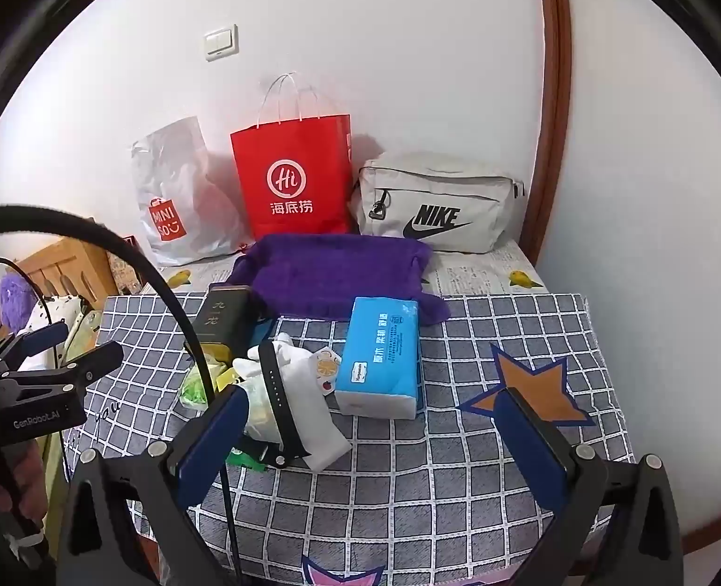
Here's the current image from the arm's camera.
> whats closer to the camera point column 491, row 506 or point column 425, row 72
point column 491, row 506
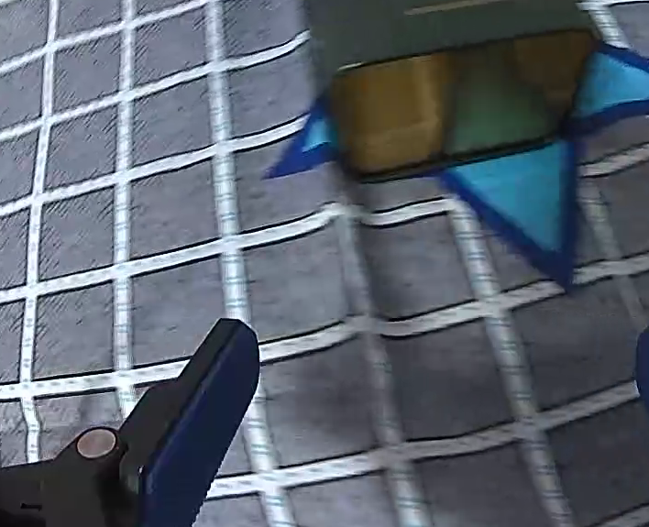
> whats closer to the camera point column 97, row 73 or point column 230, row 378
point column 230, row 378
